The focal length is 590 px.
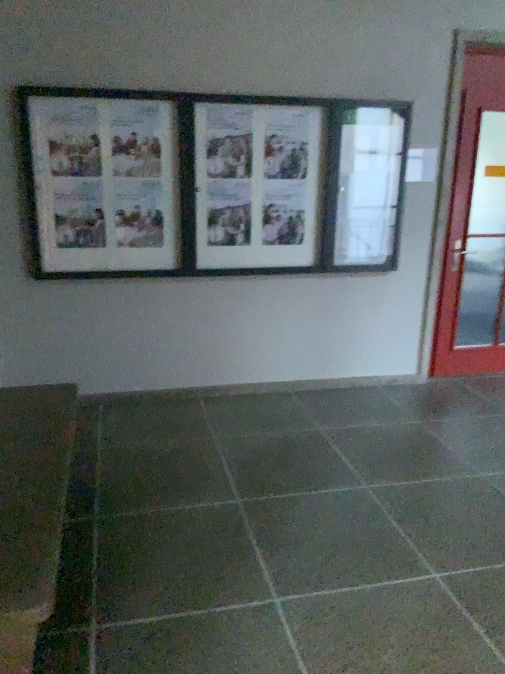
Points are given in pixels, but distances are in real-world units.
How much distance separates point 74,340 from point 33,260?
0.58 m

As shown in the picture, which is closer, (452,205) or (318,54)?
(318,54)

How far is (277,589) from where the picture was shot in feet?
7.52

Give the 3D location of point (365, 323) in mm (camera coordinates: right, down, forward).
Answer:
(834, -98, 4353)

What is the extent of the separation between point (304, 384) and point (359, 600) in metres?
2.21

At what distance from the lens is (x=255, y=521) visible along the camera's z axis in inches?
108

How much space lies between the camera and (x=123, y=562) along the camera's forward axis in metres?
2.43

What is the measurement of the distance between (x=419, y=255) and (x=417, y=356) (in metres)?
0.78

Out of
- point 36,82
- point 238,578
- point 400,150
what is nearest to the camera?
point 238,578

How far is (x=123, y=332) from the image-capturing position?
395 centimetres

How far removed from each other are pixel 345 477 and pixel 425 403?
1267mm

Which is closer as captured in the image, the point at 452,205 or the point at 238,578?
the point at 238,578

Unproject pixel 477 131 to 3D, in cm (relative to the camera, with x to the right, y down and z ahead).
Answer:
(160, -146, 416)

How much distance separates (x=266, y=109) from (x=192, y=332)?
1.54m

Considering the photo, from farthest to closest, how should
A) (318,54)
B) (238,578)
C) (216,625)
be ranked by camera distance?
(318,54) > (238,578) > (216,625)

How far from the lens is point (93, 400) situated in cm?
399

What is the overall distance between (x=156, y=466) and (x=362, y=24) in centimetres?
300

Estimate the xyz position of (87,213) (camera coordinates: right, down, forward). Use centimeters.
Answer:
(-103, -77, 368)

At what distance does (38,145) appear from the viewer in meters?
3.48

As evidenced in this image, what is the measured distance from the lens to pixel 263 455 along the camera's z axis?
3362 mm

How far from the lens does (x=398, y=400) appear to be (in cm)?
419

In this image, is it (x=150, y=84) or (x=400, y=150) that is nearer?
(x=150, y=84)

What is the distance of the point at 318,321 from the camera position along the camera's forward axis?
14.0 ft
